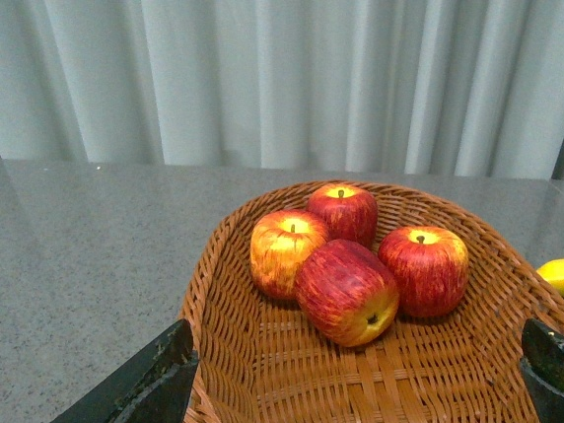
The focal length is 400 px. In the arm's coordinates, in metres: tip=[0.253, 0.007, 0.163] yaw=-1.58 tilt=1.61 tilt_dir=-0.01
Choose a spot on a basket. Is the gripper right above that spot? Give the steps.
Basket: at (393, 413)
Going straight down, the gripper lands: below the picture
Gap right in the picture ≈ 0.043 m
Gap up in the picture ≈ 0.083 m
Picture right, in the arm's axes = (cos(yaw), sin(yaw)) = (cos(-1.58), sin(-1.58)) = (-0.009, -1.000)
Picture up, in the arm's axes = (-sin(yaw), cos(yaw)) = (1.000, -0.009)
Move = gap right · picture right + gap up · picture up = 0.043 · (-0.009, -1.000) + 0.083 · (1.000, -0.009) = (0.083, -0.044) m
Target = tip + move = (0.253, 0.007) + (0.083, -0.044) = (0.336, -0.037) m
Distance to move = √(0.083² + (-0.044)²) = 0.094 m
Lined up (within 0.02 m)? 0.094 ≥ 0.02, so no
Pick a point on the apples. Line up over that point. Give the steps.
Apples: at (345, 291)
Going straight down, the gripper lands: below the picture
Gap right in the picture ≈ 0.013 m
Gap up in the picture ≈ 0.131 m
Picture right, in the arm's axes = (cos(yaw), sin(yaw)) = (cos(-1.58), sin(-1.58)) = (-0.009, -1.000)
Picture up, in the arm's axes = (-sin(yaw), cos(yaw)) = (1.000, -0.009)
Move = gap right · picture right + gap up · picture up = 0.013 · (-0.009, -1.000) + 0.131 · (1.000, -0.009) = (0.131, -0.014) m
Target = tip + move = (0.253, 0.007) + (0.131, -0.014) = (0.384, -0.007) m
Distance to move = √(0.131² + (-0.014)²) = 0.132 m
Lined up before moving (within 0.02 m)? 0.132 ≥ 0.02, so no
